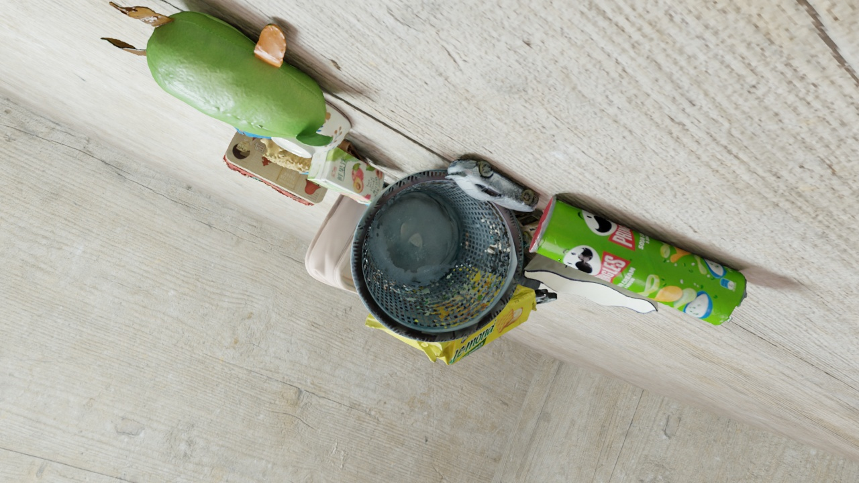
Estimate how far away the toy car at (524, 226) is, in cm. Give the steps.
Endpoints: (504, 209), (528, 243)
Actual size ≈ 5.5 cm
Apparent size = √((528 - 504)² + (243 - 209)²) = 42 px
Focal length ≈ 620 px
Distance from the camera = focal length × actual size / apparent size = 620 × 5.5 / 42 = 81.2 cm
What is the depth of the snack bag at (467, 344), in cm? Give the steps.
Endpoints: (365, 325), (534, 291)
Actual size ≈ 26.8 cm
Apparent size = √((534 - 365)² + (325 - 291)²) = 172 px
Distance from the camera = focal length × actual size / apparent size = 620 × 26.8 / 172 = 96.6 cm
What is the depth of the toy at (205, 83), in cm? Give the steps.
Endpoints: (111, 3), (323, 124)
Actual size ≈ 26.0 cm
Apparent size = √((323 - 111)² + (124 - 3)²) = 244 px
Distance from the camera = focal length × actual size / apparent size = 620 × 26.0 / 244 = 66.1 cm
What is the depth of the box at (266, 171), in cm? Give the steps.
Endpoints: (227, 146), (326, 194)
Actual size ≈ 18.0 cm
Apparent size = √((326 - 227)² + (194 - 146)²) = 110 px
Distance from the camera = focal length × actual size / apparent size = 620 × 18.0 / 110 = 101.5 cm
